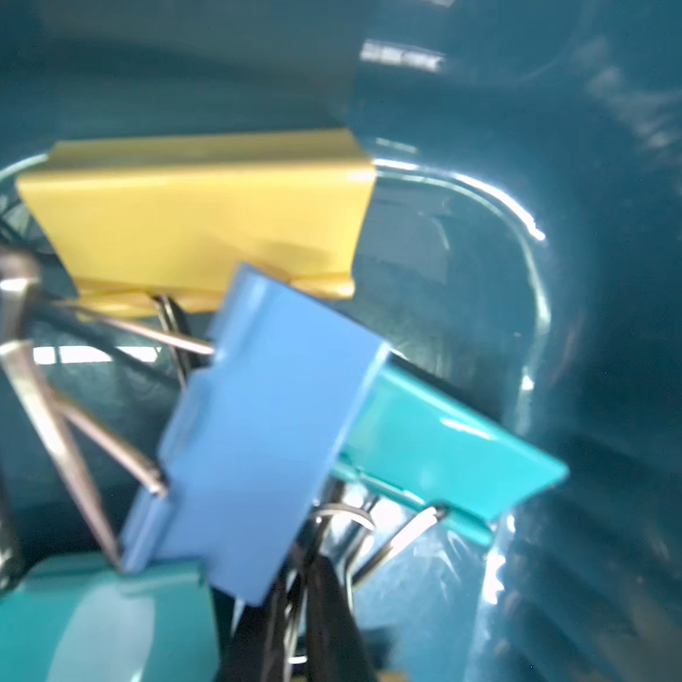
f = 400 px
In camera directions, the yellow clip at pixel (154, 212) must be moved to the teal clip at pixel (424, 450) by 5.4 centimeters to the right, 4.3 centimeters down and 2.1 centimeters forward.
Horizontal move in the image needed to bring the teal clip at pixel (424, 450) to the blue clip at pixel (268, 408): left.
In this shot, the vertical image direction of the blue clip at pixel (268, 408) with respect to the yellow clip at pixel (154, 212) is down.
